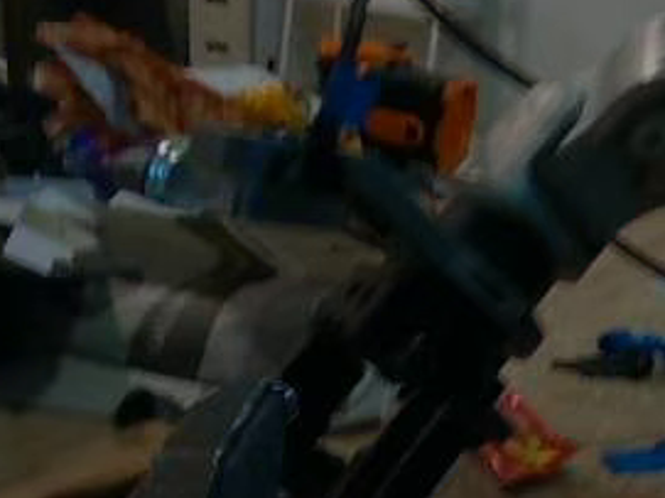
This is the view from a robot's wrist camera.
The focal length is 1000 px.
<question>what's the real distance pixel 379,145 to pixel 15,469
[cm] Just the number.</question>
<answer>48.0</answer>
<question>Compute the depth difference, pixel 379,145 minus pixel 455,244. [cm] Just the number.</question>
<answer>48.6</answer>
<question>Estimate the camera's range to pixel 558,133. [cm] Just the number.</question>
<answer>33.4</answer>
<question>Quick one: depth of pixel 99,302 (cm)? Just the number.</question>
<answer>48.3</answer>
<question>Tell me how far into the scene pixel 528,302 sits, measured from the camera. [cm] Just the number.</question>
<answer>33.5</answer>
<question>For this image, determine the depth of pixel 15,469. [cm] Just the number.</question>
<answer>38.6</answer>
